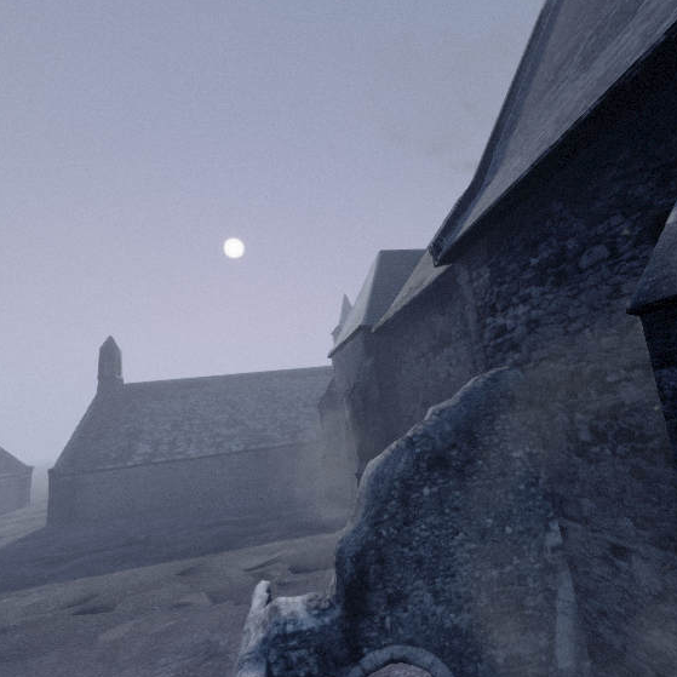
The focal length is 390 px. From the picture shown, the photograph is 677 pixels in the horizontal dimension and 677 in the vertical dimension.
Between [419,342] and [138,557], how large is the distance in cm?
1349

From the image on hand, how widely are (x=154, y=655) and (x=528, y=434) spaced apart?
859cm

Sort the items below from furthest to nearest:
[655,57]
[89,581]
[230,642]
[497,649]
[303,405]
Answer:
[303,405], [89,581], [230,642], [497,649], [655,57]

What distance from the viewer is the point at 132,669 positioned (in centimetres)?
767

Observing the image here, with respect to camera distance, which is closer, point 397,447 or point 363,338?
point 397,447

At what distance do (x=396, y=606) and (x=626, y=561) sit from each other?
267 cm

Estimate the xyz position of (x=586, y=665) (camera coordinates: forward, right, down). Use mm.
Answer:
(4896, 3143, 4129)

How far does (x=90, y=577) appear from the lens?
13.5 metres

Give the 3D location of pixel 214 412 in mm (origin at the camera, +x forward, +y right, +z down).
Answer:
(30143, -9472, 5686)

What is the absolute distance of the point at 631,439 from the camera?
13.4 feet

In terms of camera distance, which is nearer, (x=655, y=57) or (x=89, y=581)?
(x=655, y=57)

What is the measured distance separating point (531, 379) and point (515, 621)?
10.2 feet

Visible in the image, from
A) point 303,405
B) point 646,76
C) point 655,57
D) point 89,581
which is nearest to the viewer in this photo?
point 655,57

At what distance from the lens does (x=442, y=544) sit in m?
5.05

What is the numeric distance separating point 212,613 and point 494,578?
7698 millimetres

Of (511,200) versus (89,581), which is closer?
(511,200)

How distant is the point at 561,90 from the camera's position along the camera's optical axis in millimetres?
5828

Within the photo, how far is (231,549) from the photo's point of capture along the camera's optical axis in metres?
14.6

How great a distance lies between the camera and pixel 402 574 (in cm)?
493

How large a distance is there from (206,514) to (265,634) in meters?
19.1

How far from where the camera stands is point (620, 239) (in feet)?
13.2

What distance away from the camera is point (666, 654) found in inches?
154

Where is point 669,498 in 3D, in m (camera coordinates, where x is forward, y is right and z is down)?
(3.75, 3.23, 1.56)
